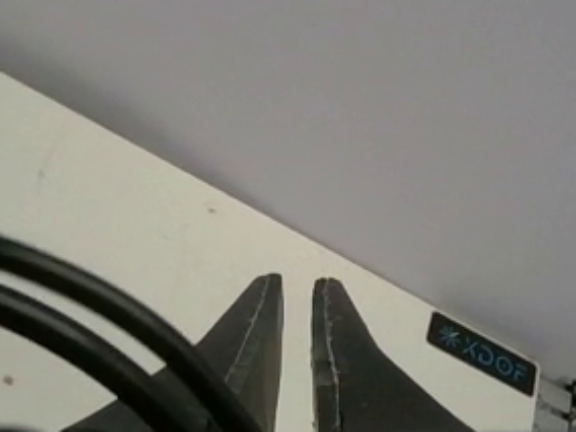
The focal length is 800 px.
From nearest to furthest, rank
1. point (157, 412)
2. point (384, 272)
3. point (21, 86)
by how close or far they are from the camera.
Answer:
point (157, 412) < point (21, 86) < point (384, 272)

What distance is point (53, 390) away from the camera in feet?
1.74

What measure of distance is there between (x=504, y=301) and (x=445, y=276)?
0.05m

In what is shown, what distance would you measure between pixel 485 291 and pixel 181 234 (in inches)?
10.07

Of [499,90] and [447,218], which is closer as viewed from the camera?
[499,90]

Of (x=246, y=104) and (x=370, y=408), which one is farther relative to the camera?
(x=246, y=104)

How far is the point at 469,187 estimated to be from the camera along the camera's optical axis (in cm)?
58.1

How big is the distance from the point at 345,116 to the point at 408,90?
0.180 feet

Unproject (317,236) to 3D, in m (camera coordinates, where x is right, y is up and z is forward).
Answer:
(0.026, -0.017, 0.676)

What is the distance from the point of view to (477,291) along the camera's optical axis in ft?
2.18

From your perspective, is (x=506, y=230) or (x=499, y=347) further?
(x=499, y=347)

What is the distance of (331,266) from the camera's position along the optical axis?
2.194ft

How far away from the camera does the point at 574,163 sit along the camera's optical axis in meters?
0.53

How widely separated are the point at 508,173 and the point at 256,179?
0.667ft

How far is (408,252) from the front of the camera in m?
0.66

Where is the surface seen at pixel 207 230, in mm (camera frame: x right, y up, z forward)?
(-63, -11, 639)

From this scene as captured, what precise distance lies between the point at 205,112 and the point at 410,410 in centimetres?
54.3

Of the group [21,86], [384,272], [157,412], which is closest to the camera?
[157,412]

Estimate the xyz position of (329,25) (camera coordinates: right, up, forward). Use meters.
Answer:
(0.027, 0.124, 0.516)

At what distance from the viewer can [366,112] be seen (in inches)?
22.11

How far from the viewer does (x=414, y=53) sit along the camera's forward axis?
1.678ft

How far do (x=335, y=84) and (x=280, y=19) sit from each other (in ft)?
0.20

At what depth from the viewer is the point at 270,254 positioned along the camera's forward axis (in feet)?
2.13
